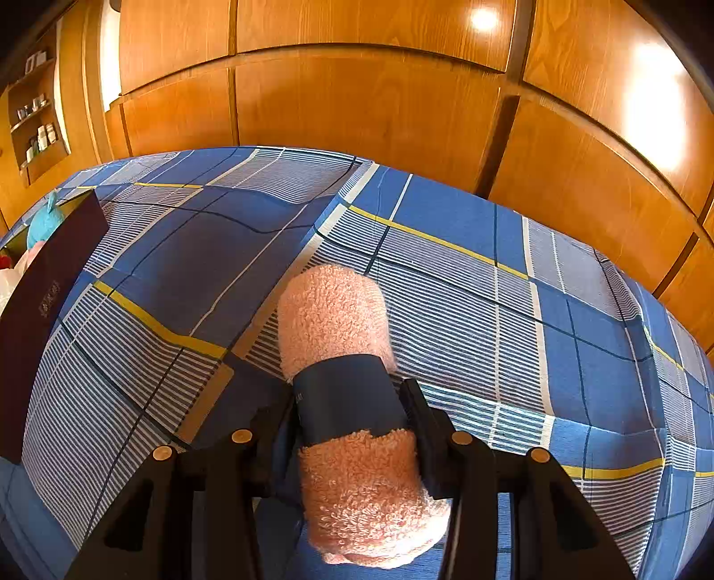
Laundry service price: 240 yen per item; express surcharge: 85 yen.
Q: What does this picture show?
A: A black two-jawed gripper holds a rolled pink towel with a dark band around it over a blue patterned bedspread, with a dark box at the left and wooden panels behind.
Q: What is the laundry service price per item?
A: The laundry service price is 240 yen per item.
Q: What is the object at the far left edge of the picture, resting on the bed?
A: It is a dark, open-topped box with some colourful items inside.
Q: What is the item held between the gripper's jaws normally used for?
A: Drying or wiping things
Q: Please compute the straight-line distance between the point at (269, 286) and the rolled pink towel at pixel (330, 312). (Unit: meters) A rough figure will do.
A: 0.07 meters
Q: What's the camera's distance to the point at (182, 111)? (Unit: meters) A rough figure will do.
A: 0.33 meters
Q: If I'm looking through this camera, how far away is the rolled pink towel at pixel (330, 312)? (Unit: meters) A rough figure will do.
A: 0.11 meters
